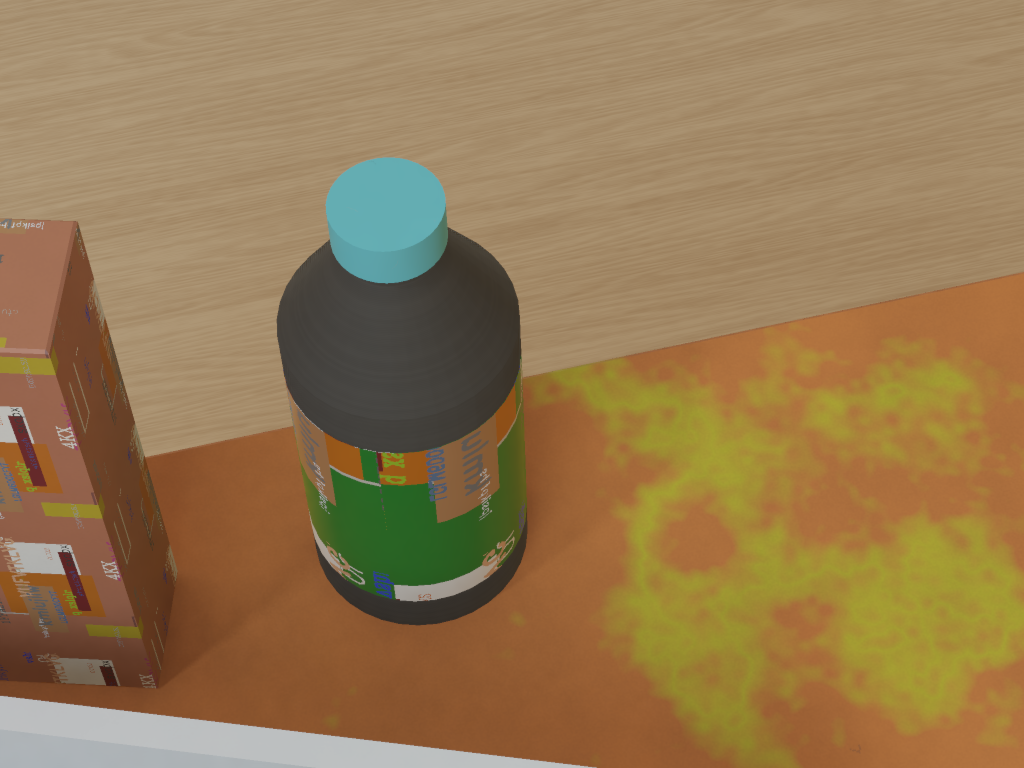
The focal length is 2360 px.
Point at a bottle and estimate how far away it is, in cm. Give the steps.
Position in the image: (406, 401)
Edges: (288, 397), (522, 385)
Size in pixels = sqrt((522 - 288)^2 + (397 - 385)^2) = 234 px
Physical size: about 6.3 cm
Depth = focal length * physical size / size in pixels = 2360 * 6.3 / 234 = 63.5 cm
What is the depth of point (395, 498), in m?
0.64
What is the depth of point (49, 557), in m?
0.63
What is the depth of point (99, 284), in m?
1.57
